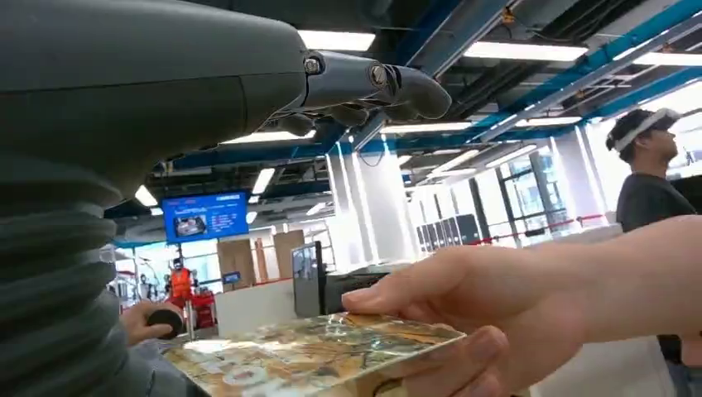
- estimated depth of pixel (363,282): 765 mm
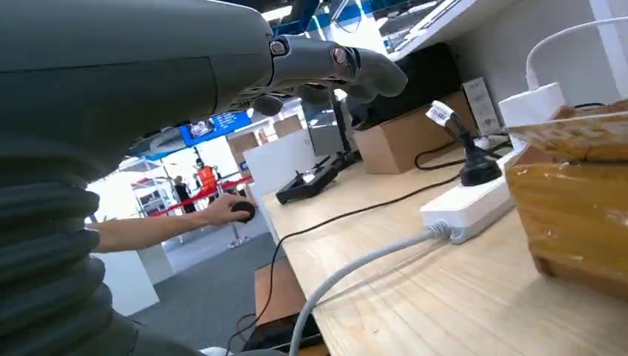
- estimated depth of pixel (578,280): 178 mm
